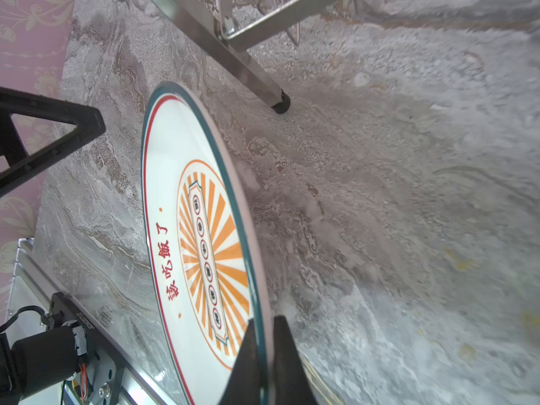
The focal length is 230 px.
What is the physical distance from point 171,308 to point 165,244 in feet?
0.17

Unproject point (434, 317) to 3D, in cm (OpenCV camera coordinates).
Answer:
(9.9, 6.5, 14.6)

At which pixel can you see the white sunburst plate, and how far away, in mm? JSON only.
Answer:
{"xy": [165, 195], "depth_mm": 190}

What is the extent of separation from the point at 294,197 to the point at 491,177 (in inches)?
4.74

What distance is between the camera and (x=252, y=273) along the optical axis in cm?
7.1

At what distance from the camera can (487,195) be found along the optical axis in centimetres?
13.7

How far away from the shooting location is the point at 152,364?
10.34 inches

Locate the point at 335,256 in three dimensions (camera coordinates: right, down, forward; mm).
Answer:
(48, 37, 174)

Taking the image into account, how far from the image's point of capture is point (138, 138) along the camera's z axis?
29.8 cm

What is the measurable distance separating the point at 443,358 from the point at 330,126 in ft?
0.51

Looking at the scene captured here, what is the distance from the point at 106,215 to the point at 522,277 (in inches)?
16.35

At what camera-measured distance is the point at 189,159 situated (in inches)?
5.92

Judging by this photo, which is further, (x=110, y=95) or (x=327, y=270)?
(x=110, y=95)

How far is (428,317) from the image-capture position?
0.15m

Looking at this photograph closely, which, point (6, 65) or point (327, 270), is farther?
point (6, 65)

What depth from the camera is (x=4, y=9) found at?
1.290 ft

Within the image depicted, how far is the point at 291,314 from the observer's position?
189mm

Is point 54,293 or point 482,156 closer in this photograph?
point 482,156
